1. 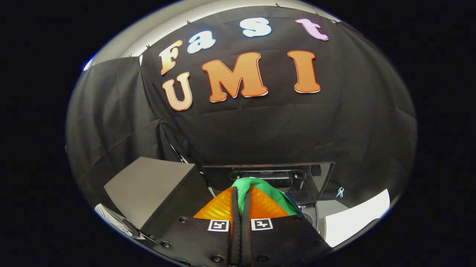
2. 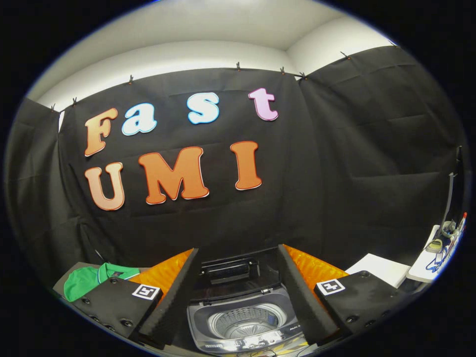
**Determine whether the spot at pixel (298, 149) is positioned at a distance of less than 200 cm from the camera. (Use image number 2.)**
yes

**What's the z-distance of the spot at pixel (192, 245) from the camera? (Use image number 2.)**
87.2 cm

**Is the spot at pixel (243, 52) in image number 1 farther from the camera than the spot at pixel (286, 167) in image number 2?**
no

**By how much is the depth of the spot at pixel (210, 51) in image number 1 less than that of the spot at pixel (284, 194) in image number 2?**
44.6 cm

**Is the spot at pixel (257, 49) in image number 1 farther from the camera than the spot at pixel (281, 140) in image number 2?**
no

